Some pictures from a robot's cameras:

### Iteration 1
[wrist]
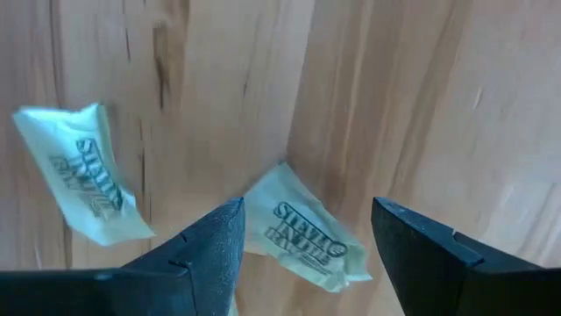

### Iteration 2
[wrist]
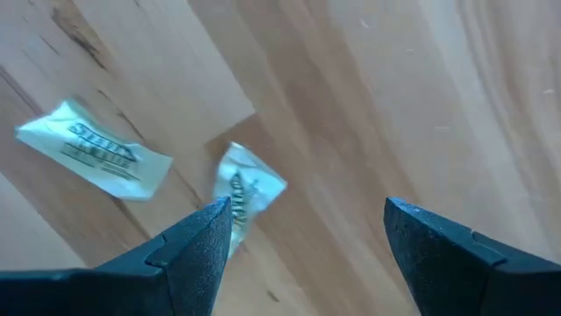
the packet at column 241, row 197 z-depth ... 15 centimeters

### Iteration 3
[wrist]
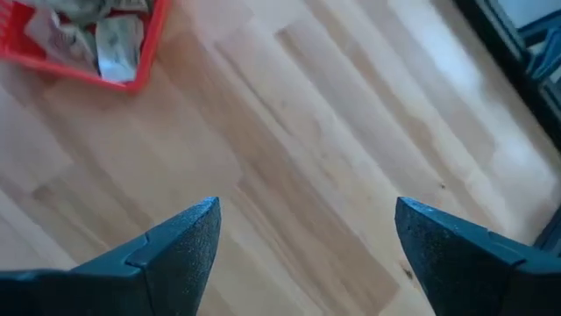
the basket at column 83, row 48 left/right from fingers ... left by 15 centimeters

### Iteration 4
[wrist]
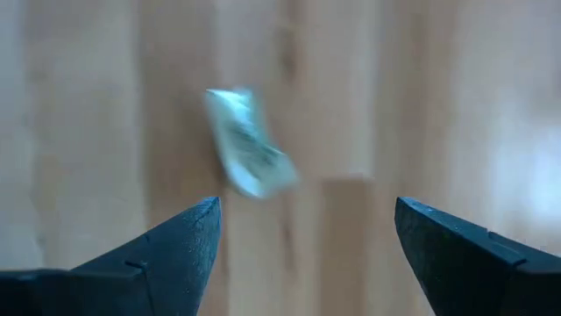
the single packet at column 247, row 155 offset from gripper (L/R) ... left by 3 centimeters

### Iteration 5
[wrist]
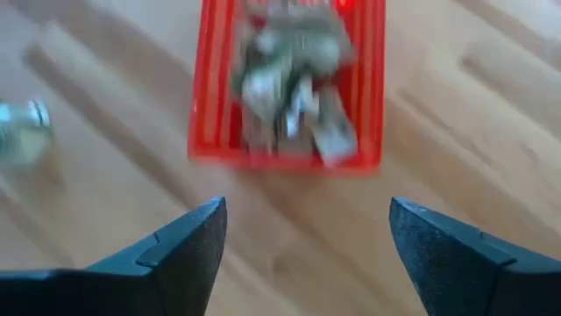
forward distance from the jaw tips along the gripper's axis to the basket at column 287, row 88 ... 10 centimeters

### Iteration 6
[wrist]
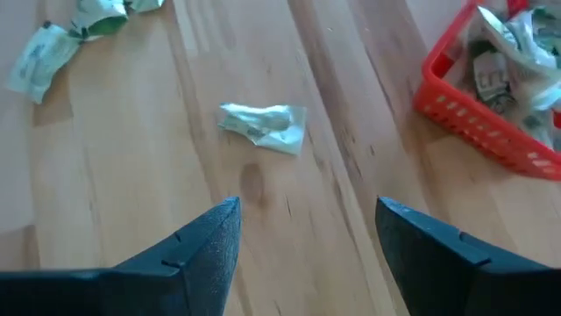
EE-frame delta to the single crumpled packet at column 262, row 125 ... left by 3 centimeters, up by 1 centimeter, forward by 10 centimeters
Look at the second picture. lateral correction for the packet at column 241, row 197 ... left by 3 centimeters
